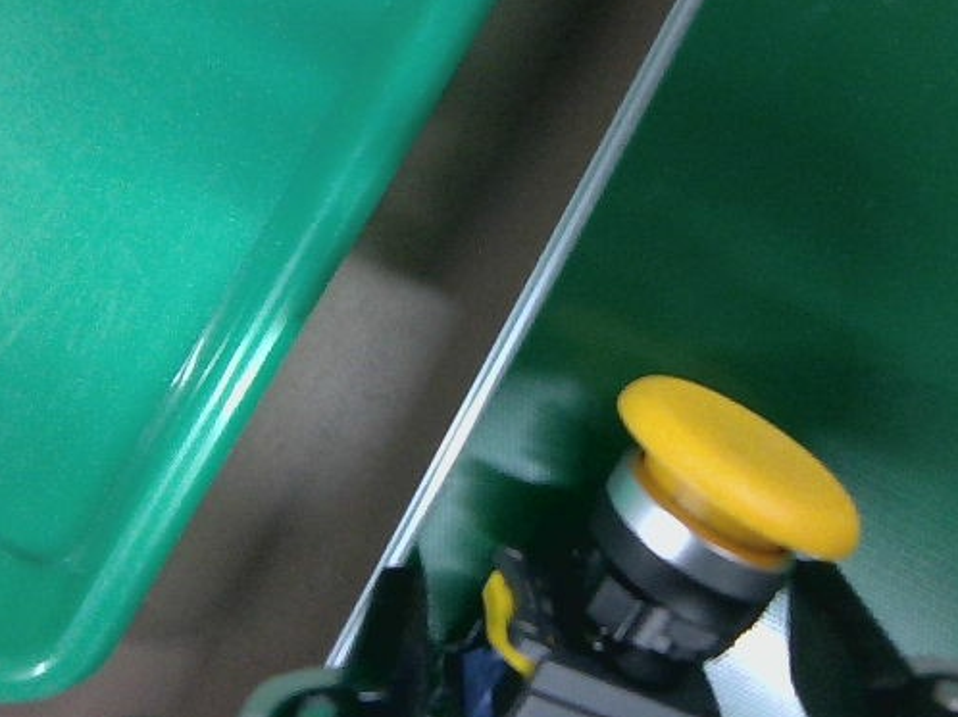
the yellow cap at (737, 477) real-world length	4.0 centimeters
